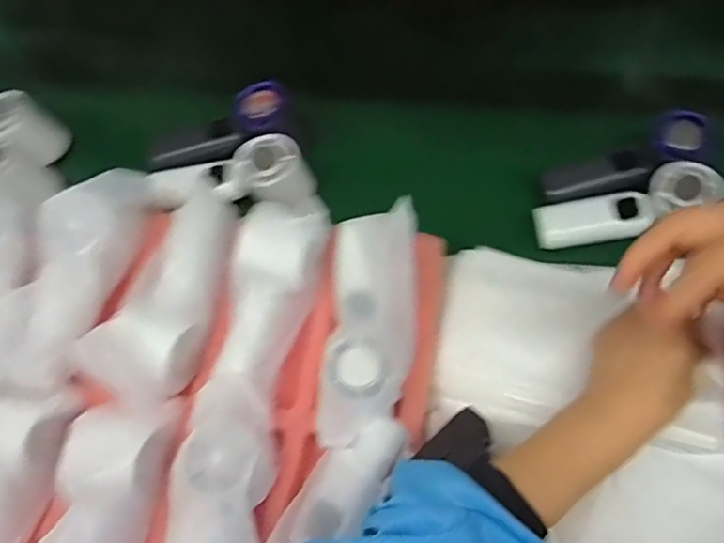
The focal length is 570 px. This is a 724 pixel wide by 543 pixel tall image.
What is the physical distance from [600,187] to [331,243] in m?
0.25

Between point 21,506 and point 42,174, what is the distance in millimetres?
305

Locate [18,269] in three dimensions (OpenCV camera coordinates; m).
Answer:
(-0.273, -0.002, 0.494)

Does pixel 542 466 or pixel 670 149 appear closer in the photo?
pixel 542 466

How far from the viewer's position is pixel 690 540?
1.267 feet

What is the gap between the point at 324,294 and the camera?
47.0cm

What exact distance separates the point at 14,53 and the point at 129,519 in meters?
0.64

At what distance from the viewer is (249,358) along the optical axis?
1.465ft

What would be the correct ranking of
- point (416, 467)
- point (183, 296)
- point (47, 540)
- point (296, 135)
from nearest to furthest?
point (416, 467), point (47, 540), point (183, 296), point (296, 135)

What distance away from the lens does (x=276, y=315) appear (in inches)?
18.02

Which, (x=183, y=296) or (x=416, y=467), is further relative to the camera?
(x=183, y=296)

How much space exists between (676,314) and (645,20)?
0.52 metres

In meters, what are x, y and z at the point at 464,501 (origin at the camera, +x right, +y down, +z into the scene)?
(0.061, 0.137, 0.332)

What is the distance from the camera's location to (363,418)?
0.40 meters

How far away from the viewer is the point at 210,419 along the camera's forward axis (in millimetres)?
416

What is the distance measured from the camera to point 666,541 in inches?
15.39

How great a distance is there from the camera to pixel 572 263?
49.8cm

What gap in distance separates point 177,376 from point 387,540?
221 mm

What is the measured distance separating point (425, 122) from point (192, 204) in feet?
0.77

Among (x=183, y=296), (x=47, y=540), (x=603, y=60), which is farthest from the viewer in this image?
(x=603, y=60)

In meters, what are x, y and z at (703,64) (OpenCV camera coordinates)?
(0.432, -0.263, 0.670)

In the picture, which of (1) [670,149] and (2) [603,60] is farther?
(2) [603,60]

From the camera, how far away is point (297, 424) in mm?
452
